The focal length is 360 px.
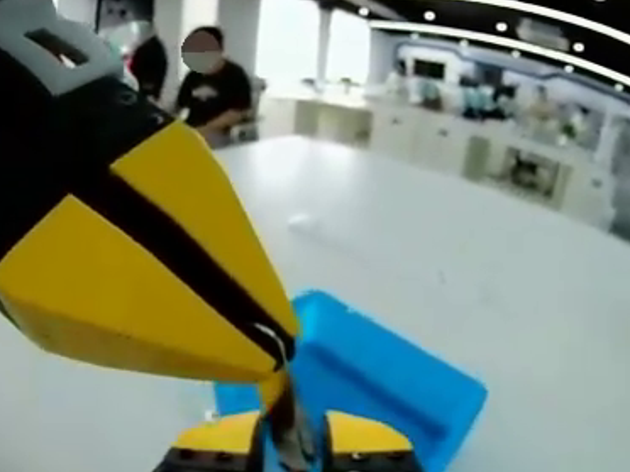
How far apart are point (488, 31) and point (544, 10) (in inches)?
48.11

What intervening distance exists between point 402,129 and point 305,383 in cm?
255.9

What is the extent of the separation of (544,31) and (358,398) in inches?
218.25

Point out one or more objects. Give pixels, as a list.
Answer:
- tweezers (287,417)

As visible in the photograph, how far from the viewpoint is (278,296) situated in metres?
0.07

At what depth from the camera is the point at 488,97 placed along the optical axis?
4142 millimetres

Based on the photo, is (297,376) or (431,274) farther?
(431,274)

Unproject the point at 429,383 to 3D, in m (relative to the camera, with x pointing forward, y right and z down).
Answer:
(0.247, 0.088, 0.111)

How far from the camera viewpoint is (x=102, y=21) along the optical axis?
1290 millimetres

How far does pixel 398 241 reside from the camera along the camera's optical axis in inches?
21.37

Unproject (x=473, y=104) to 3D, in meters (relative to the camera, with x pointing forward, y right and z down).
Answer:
(4.187, 2.106, -1.729)

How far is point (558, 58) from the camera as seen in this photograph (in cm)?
384.7

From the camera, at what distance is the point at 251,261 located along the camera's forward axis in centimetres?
6.4

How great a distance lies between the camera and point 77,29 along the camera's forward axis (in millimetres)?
68

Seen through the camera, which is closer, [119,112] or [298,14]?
[119,112]

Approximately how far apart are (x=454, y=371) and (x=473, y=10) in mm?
5610

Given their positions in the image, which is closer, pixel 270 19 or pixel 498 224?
pixel 498 224

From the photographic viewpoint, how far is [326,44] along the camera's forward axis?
4732mm
